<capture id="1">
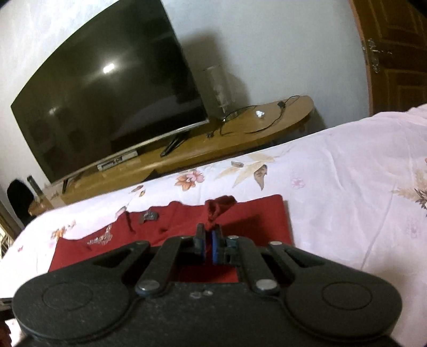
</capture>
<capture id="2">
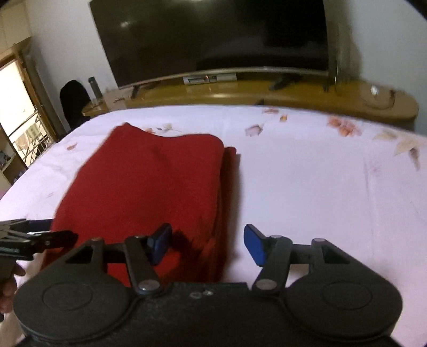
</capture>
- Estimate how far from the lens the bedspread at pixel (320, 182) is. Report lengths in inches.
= 9.4
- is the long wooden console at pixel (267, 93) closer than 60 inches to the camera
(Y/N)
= Y.
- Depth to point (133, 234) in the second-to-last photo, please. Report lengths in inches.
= 12.1
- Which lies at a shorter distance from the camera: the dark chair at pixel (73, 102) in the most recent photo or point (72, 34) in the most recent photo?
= point (72, 34) in the most recent photo
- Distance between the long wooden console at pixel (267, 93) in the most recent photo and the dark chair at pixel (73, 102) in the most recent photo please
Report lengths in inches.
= 78.7
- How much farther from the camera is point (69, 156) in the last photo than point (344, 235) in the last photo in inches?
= 10.2
